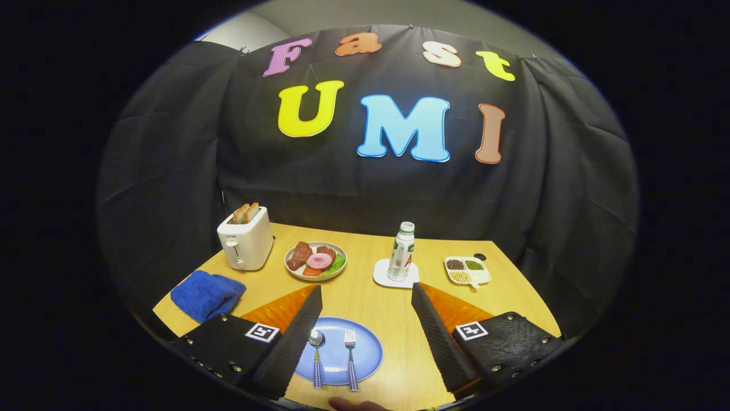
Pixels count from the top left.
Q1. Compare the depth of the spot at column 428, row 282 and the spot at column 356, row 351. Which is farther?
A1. the spot at column 428, row 282

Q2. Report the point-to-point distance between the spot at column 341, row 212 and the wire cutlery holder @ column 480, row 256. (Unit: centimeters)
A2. wire cutlery holder not visible

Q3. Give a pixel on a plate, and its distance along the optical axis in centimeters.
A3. column 368, row 348, 27.2 centimeters

